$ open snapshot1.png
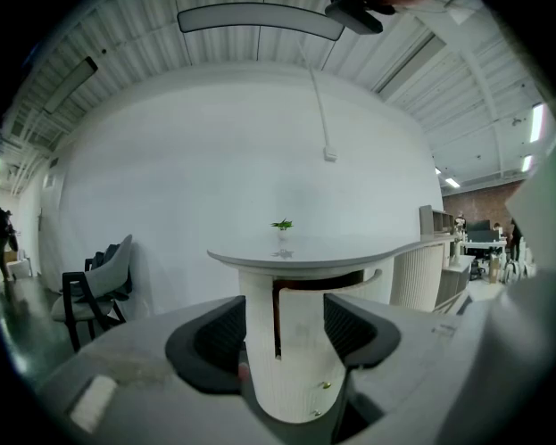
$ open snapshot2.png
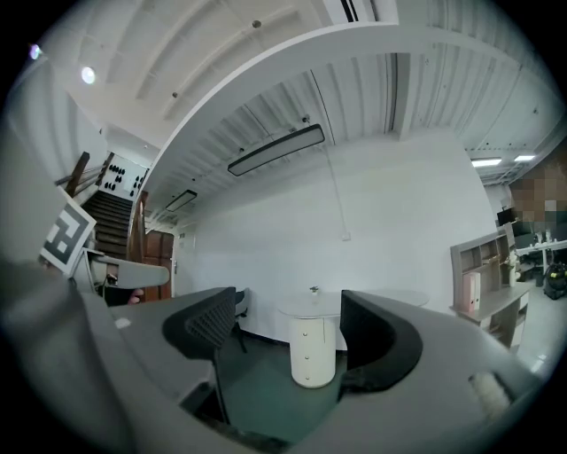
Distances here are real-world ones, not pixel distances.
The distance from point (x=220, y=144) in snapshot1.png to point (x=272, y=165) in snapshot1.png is 14.1 in.
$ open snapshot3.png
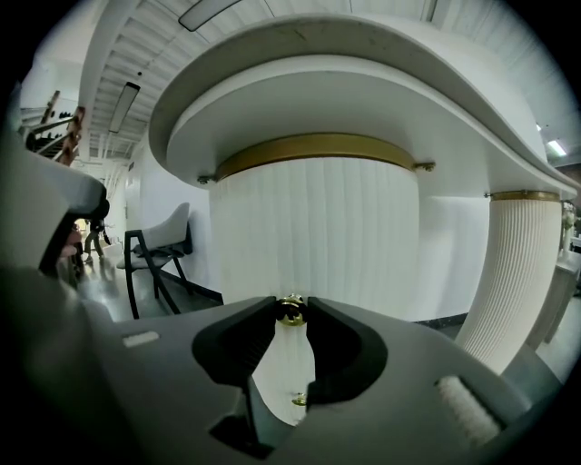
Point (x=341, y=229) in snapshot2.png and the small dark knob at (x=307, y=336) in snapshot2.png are 41.1 in apart.
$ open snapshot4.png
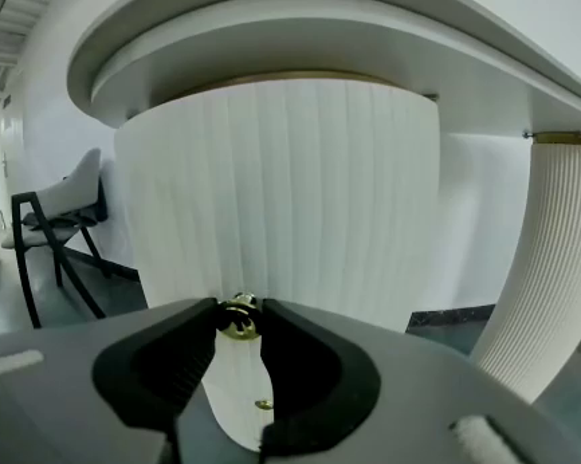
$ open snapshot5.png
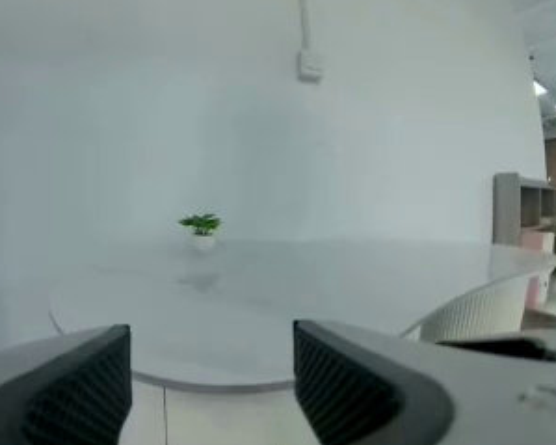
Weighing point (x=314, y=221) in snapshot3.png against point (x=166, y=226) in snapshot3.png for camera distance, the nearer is point (x=314, y=221) in snapshot3.png.
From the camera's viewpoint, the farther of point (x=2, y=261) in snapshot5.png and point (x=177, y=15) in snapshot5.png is point (x=177, y=15) in snapshot5.png.
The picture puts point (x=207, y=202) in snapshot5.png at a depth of 30.4 in.
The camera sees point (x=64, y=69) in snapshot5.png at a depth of 22.2 in.
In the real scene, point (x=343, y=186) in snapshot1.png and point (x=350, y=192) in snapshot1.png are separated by 2.6 in, point to point.
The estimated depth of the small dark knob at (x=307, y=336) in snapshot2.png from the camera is 30.7 in.
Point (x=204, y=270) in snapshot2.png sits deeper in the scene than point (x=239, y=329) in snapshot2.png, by 25.8 in.
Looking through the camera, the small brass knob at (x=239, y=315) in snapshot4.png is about 4.0 in away.
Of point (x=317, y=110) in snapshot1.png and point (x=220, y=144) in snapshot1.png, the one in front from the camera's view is point (x=220, y=144) in snapshot1.png.
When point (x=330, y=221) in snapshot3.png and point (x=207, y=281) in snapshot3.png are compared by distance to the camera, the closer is point (x=330, y=221) in snapshot3.png.
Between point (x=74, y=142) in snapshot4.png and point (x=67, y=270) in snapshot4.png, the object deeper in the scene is point (x=74, y=142) in snapshot4.png.
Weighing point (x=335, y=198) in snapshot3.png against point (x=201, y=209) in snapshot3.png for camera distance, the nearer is point (x=335, y=198) in snapshot3.png.
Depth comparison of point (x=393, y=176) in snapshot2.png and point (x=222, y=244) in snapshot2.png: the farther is point (x=222, y=244) in snapshot2.png.
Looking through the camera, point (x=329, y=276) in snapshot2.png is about 51.7 in away.
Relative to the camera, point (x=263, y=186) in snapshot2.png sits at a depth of 78.9 in.
